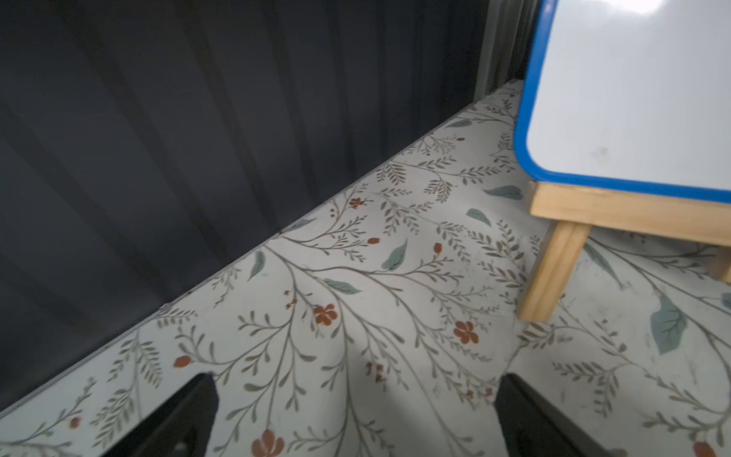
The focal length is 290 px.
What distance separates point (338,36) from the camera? 25.3 centimetres
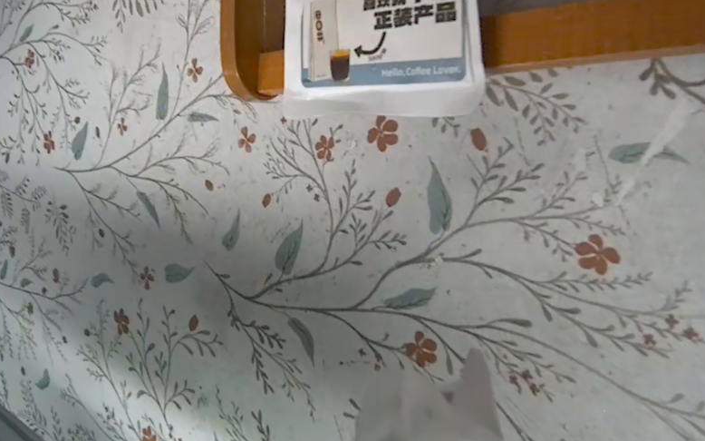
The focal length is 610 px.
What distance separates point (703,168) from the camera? 22.4 centimetres
